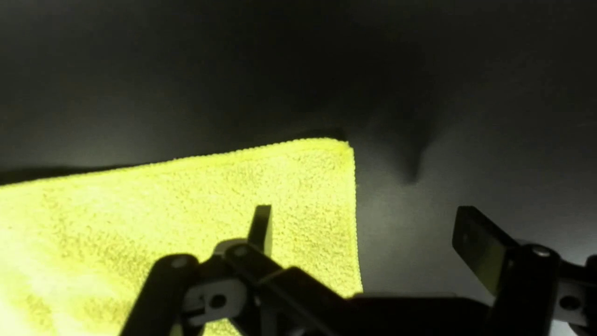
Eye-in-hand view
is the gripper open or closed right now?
it's open, with a wide gap between its two fingers.
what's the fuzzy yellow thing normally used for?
it's a towel, normally used for drying or wiping things.
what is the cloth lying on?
a dark, smooth surface
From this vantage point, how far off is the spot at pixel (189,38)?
Somewhere near 153 millimetres.
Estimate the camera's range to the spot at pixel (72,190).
That's 167 millimetres.
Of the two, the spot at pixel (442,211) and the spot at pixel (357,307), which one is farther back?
The spot at pixel (442,211).
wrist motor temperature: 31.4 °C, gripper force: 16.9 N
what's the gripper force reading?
16.9 N
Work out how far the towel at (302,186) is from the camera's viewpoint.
The depth is 177 millimetres.
